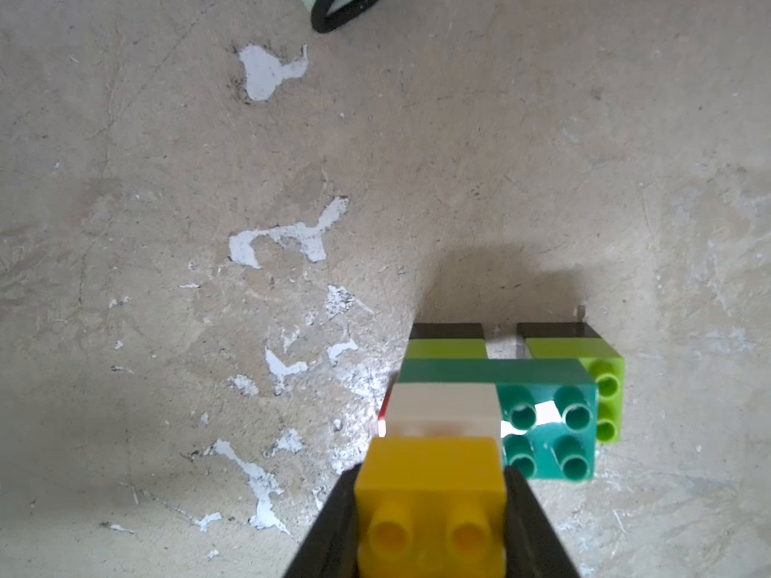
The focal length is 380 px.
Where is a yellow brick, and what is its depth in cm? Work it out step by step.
Location: (430, 482)
Opposite edges: (358, 525), (503, 525)
Size in pixels = 503 - 358 = 145 px
Actual size: about 3.0 cm
Distance from the camera = focal length * actual size / size in pixels = 380 * 3.0 / 145 = 7.9 cm
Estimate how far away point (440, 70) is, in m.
0.16
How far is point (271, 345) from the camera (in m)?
0.18
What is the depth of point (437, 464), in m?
0.08
